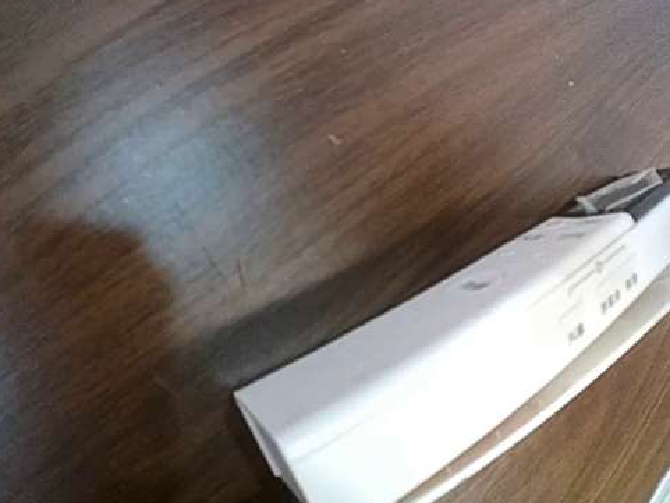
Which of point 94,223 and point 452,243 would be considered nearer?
point 94,223

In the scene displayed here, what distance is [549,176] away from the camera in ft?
0.423

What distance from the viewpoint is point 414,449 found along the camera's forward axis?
71 mm

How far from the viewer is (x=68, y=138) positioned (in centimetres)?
7.5

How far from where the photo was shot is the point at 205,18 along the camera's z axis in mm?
86

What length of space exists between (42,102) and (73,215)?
0.022 meters

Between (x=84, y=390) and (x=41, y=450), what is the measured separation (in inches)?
0.61

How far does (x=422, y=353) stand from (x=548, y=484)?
0.330 ft

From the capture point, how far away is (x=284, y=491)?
93mm

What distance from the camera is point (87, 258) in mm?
77

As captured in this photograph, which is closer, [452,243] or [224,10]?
[224,10]

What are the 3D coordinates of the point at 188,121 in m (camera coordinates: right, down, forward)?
(-0.028, -0.025, 0.085)

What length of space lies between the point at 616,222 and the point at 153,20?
0.370ft

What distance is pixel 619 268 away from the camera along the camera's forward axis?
99mm

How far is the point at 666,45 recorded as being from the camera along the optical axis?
17.8 centimetres

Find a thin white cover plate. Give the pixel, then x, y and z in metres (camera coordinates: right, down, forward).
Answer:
[569, 396], at (0.052, 0.031, 0.091)

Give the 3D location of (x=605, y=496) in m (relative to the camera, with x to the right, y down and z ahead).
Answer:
(0.110, 0.098, 0.150)

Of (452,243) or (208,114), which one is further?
(452,243)
